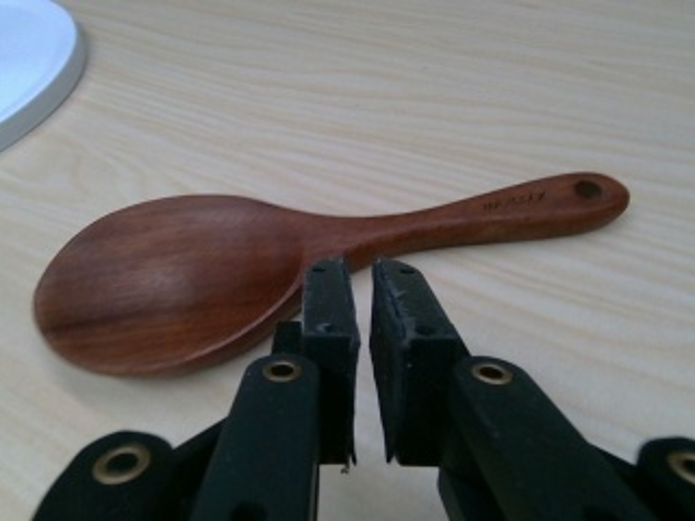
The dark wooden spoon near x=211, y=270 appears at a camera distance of 15.7 centimeters.
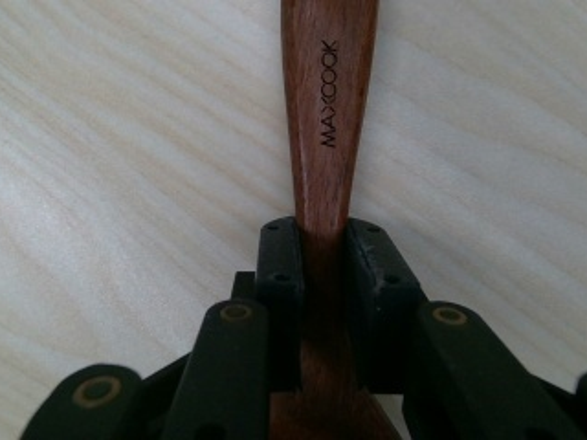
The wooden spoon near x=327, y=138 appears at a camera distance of 8.3 centimeters.
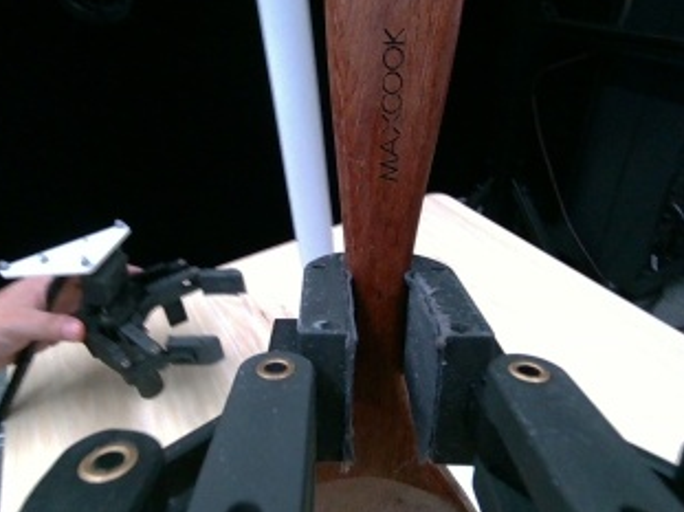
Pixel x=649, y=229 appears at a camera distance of 123.0 centimeters.
